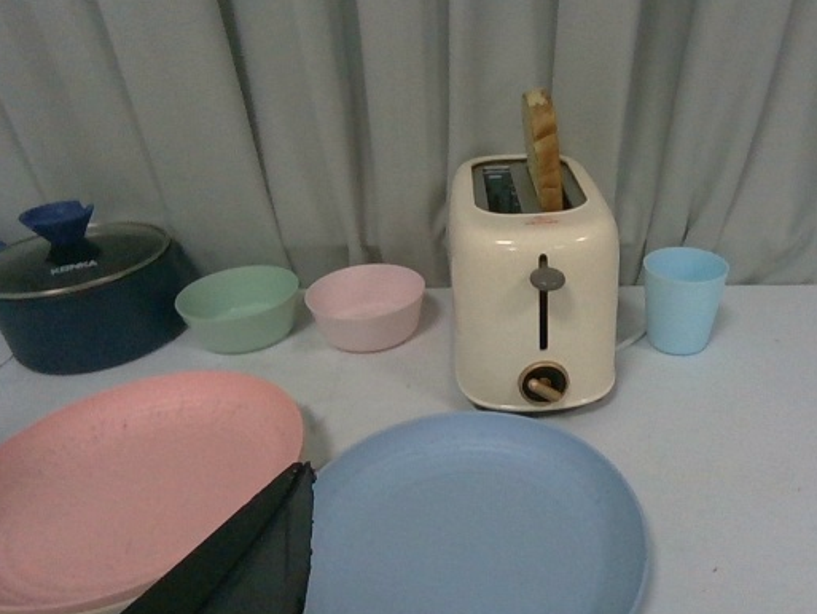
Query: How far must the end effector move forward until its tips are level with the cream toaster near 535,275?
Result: 320 millimetres.
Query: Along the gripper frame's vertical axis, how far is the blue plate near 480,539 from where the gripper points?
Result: 255 millimetres down.
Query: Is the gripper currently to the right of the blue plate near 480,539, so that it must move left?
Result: Yep.
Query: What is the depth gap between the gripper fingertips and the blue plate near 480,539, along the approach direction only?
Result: 208 millimetres.
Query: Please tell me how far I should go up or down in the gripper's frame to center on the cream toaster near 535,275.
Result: 121 millimetres down.
